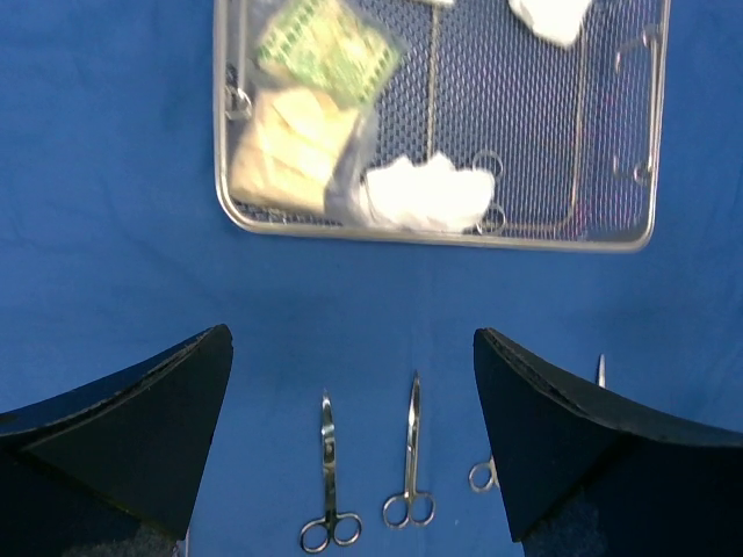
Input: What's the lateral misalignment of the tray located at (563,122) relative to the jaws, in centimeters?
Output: 17.7 centimeters to the right
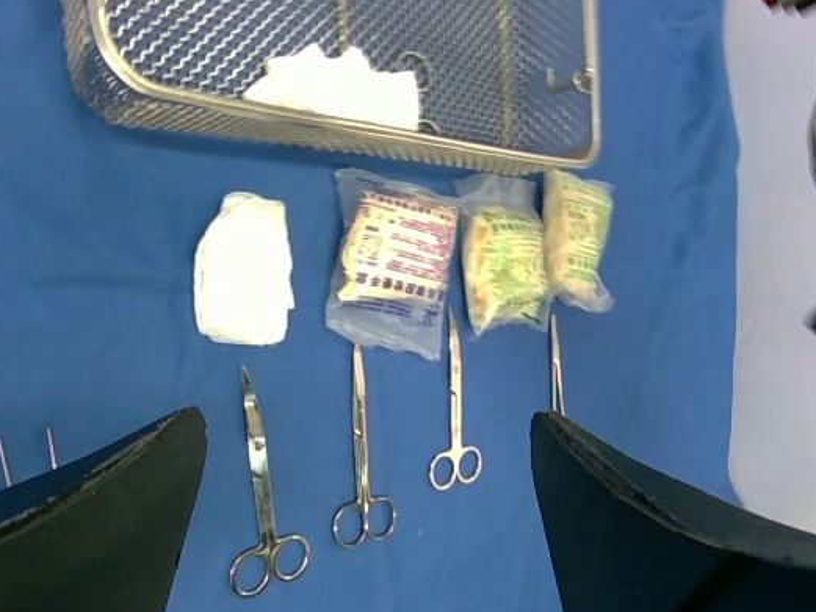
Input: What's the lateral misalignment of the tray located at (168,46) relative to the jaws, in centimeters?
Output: 11.4 centimeters to the left
